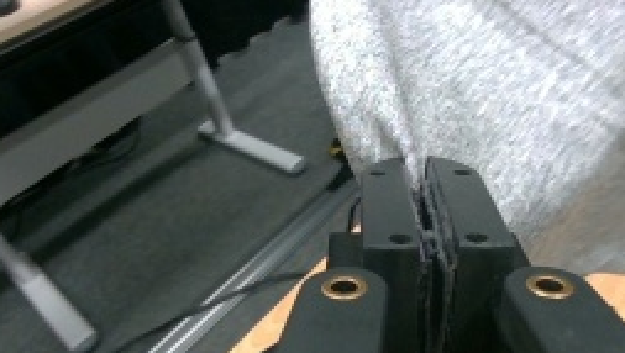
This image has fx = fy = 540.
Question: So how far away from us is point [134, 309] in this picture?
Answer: 144.5 cm.

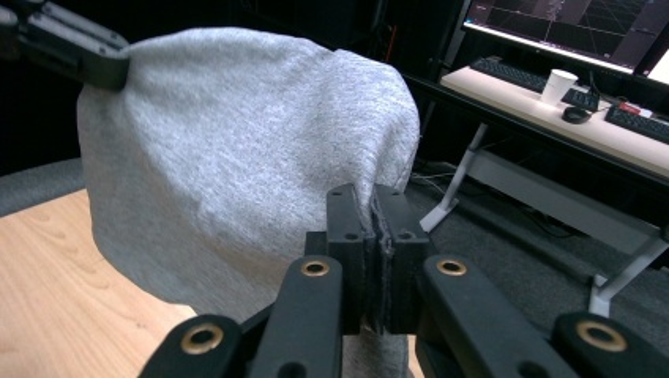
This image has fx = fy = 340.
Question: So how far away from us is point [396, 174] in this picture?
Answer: 14.5 cm.

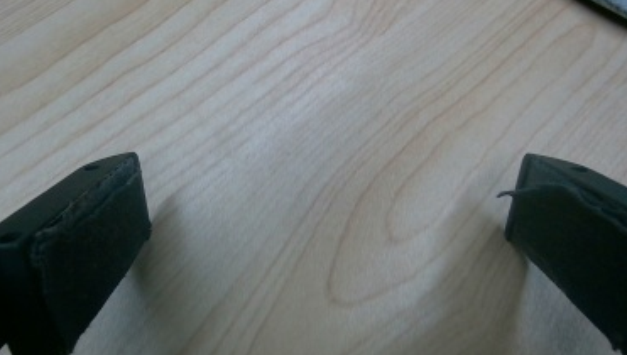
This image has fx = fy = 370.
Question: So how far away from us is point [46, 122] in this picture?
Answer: 10.4 cm.

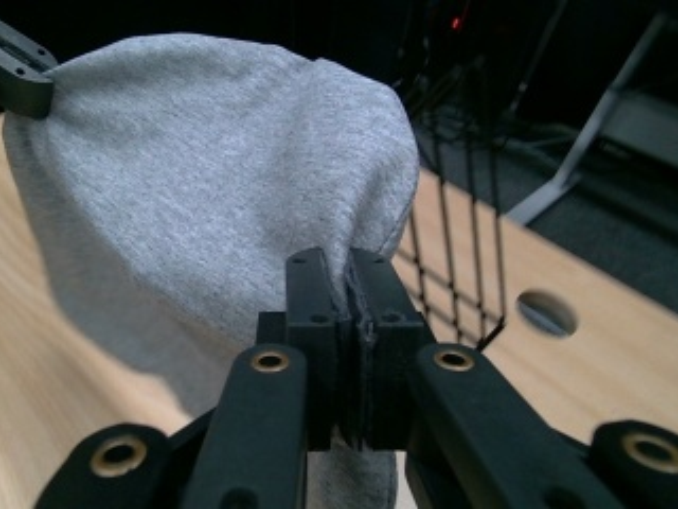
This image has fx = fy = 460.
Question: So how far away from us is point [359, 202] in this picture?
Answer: 12.3 cm.

